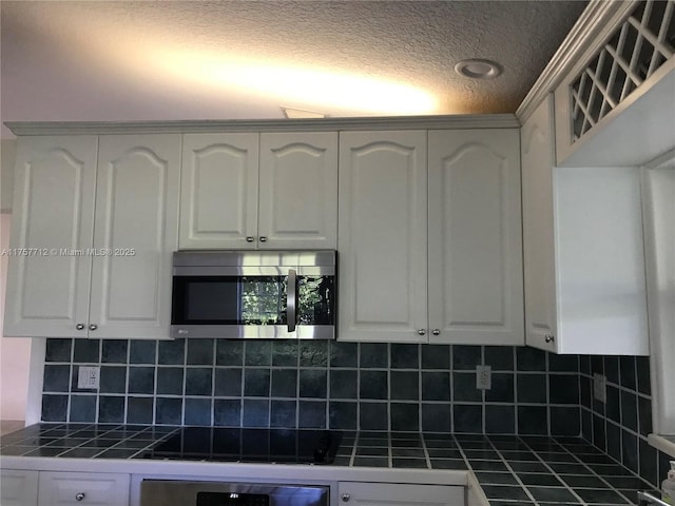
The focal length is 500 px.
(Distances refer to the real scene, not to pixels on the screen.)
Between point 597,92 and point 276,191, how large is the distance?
125 cm

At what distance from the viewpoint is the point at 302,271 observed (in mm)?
2043

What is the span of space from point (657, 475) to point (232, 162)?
1.93 m

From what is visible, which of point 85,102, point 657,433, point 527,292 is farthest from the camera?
point 85,102

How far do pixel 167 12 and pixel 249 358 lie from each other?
4.89ft

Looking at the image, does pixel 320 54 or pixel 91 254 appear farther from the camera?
pixel 91 254

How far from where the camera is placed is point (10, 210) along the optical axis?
3.21 meters

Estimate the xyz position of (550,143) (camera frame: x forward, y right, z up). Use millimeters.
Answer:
(1695, 717, 368)

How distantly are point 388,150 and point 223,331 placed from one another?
3.37 feet

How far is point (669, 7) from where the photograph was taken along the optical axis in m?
1.02

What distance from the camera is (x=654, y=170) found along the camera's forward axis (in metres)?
1.59

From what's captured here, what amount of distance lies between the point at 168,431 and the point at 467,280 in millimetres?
1475

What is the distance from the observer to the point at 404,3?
1.51 m

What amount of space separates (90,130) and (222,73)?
0.69 meters

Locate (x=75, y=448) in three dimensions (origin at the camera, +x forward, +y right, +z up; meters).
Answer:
(1.98, -1.03, -0.77)

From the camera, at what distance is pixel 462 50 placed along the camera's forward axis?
1781mm

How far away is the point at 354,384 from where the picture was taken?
2314 millimetres

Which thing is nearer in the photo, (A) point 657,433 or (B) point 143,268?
(A) point 657,433

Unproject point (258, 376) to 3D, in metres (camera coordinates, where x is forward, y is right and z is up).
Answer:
(2.35, -0.37, -0.58)

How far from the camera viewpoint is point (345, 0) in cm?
150

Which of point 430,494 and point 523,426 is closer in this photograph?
point 430,494

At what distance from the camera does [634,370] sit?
1.74 metres

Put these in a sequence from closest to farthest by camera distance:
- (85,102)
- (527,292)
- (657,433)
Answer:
(657,433) → (527,292) → (85,102)
